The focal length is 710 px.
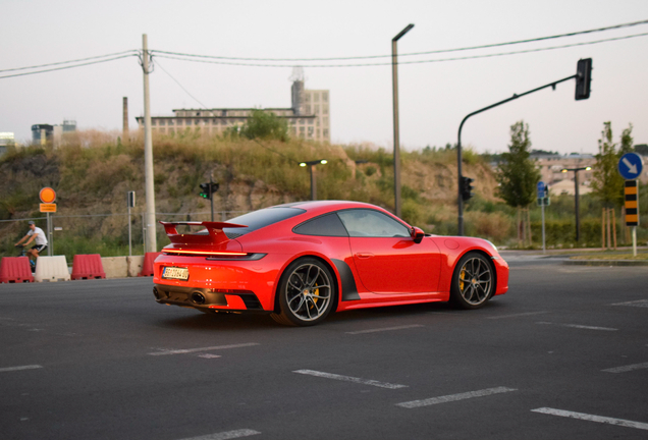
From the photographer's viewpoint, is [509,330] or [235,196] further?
[235,196]

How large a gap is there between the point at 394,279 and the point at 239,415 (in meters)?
4.61

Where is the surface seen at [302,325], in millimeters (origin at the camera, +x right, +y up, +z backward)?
(-249, -1196, -8000)

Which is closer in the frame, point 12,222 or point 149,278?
point 149,278

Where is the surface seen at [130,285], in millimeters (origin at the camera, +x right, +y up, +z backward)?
(-4039, -1375, -14750)

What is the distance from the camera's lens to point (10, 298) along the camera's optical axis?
1198 centimetres

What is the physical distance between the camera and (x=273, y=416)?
14.2ft

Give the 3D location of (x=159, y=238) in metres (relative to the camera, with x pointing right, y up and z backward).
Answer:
(-8.61, -0.99, -36.91)

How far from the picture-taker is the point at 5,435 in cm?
396

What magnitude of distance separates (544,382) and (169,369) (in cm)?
296

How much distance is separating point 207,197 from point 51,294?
18.0m

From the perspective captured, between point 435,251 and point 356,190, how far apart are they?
37734 mm

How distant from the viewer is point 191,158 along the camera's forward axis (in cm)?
4872

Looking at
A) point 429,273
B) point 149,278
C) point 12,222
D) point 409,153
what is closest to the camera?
point 429,273

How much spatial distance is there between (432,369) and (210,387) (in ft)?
5.95

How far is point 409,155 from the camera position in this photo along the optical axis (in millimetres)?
68312

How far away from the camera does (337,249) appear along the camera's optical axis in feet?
27.1

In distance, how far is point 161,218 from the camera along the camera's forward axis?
42375 mm

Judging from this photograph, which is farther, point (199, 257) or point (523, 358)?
point (199, 257)

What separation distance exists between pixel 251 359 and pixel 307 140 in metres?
50.6

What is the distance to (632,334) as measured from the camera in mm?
7527

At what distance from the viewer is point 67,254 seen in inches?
1181

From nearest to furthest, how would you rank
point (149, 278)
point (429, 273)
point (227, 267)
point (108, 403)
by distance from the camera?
point (108, 403) → point (227, 267) → point (429, 273) → point (149, 278)
